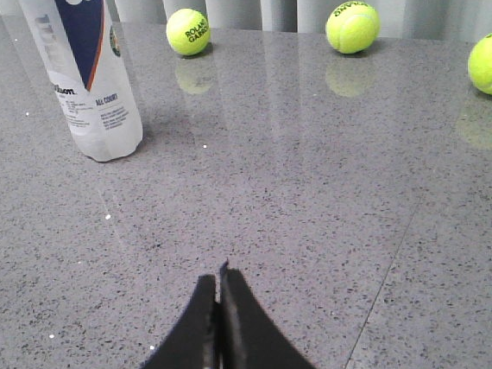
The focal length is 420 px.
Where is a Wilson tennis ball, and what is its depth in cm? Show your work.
Location: (479, 64)
Edge pixels: (479, 41), (479, 90)
Apparent size = 90 - 41 = 49 px
Physical size ≈ 5.0 cm
Distance = focal length · physical size / apparent size = 420 · 5.0 / 49 = 42.9 cm
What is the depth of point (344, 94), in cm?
50.0
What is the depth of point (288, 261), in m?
0.31
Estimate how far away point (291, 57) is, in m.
0.61
